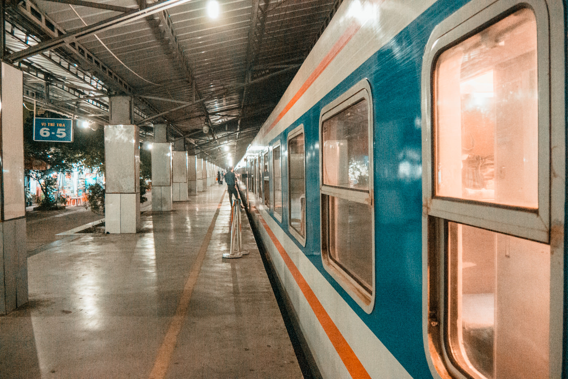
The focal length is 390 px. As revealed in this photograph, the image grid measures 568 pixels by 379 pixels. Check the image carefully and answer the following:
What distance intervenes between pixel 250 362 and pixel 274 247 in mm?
2898

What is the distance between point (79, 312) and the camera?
16.3ft

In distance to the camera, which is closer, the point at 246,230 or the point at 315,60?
the point at 315,60

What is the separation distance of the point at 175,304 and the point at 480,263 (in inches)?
181

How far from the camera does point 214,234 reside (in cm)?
1093

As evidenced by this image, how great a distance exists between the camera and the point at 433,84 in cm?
137

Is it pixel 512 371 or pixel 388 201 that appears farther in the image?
pixel 388 201

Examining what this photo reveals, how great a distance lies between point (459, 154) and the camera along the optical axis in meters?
1.32

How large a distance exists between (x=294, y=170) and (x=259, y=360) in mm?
2072

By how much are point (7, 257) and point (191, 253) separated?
13.2ft

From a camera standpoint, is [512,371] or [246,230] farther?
[246,230]

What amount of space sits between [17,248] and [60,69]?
6893 mm

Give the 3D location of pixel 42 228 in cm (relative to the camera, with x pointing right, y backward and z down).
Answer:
(-769, -1248, 125)

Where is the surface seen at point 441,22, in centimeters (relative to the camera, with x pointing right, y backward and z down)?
(52, -130, -56)

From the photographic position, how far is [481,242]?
1.41m

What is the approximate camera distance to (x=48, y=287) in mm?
6023

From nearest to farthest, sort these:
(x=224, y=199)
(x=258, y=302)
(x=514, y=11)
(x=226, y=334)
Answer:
(x=514, y=11) → (x=226, y=334) → (x=258, y=302) → (x=224, y=199)

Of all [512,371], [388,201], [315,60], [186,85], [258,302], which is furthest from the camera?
[186,85]

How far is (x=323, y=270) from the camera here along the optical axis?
2.88 metres

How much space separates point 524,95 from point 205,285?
5.66 meters

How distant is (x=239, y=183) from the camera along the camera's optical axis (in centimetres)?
3600

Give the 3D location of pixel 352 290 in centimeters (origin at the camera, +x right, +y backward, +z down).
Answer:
(39, -225, 58)

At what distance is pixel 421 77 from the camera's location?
144cm
